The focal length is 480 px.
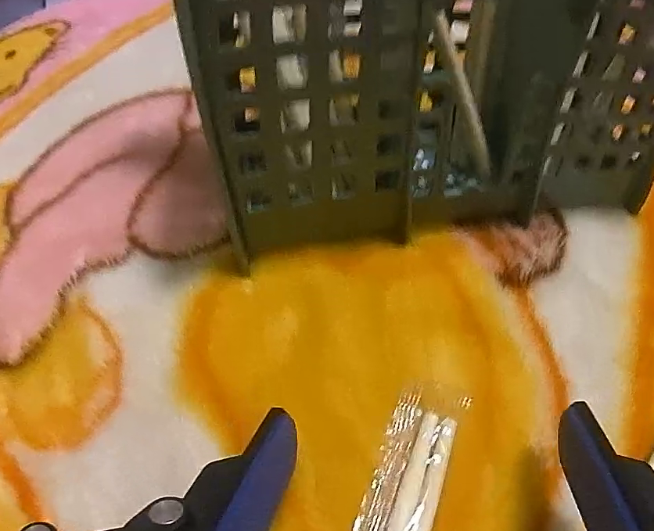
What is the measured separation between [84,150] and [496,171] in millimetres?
205

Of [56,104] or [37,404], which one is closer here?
[37,404]

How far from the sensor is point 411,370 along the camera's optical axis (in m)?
0.139

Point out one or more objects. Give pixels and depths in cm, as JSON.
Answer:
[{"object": "green slotted holder", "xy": [304, 101], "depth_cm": 13.1}, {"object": "blanket", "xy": [30, 351], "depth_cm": 15.2}]

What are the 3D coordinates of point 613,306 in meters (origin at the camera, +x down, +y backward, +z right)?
(0.014, -0.149, 0.101)

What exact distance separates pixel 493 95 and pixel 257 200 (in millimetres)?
91

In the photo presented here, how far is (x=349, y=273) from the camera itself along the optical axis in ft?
0.540

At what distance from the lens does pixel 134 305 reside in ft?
0.530

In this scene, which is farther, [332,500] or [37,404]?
[37,404]

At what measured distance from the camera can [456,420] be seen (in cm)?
12.7

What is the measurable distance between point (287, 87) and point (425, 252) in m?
0.077

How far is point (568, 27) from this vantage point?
117mm

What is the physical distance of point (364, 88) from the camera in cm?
12.9

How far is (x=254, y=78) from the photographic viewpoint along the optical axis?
0.122 m

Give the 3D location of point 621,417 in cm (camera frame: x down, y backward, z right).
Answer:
(4.6, -12.2, 8.9)

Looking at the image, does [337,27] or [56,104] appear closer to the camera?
[337,27]

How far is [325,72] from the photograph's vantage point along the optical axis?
0.124 m

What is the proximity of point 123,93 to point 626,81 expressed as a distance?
0.269 m
